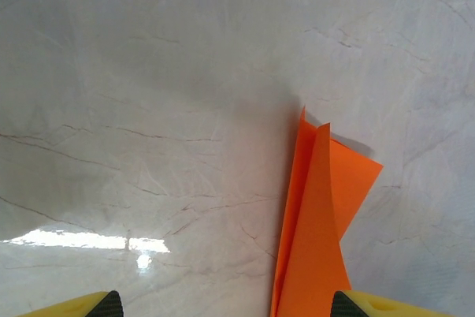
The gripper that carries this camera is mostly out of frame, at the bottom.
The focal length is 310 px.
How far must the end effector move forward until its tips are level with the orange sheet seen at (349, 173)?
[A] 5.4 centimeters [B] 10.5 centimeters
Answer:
B
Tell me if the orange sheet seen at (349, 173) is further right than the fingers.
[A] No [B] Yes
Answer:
B
